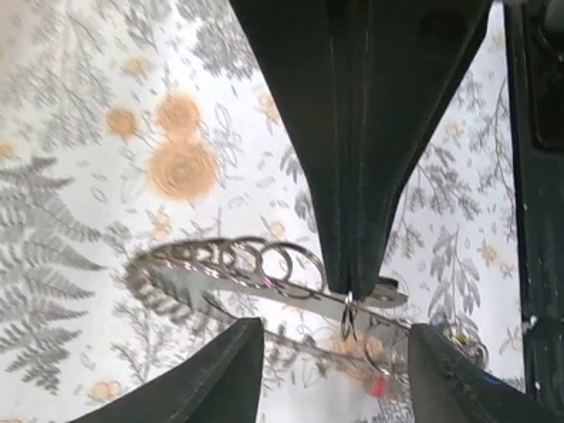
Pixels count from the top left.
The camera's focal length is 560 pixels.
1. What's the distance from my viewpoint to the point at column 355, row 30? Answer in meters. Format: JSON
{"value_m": 0.096}
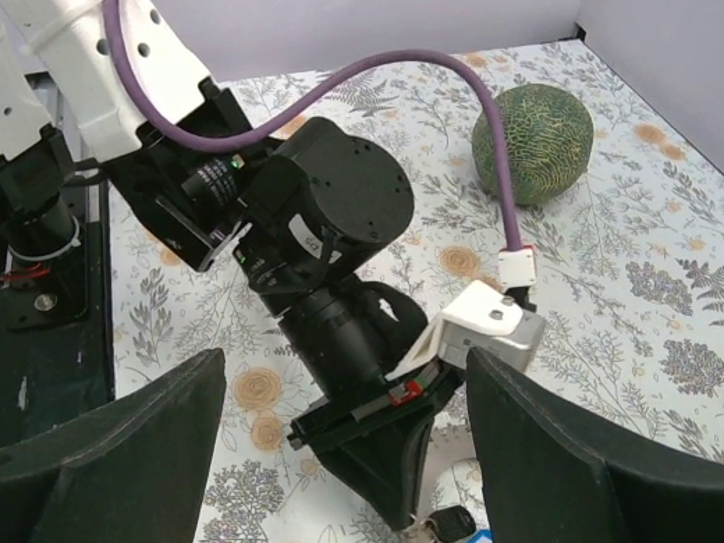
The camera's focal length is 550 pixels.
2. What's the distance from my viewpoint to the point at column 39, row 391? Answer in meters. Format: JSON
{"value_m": 0.438}
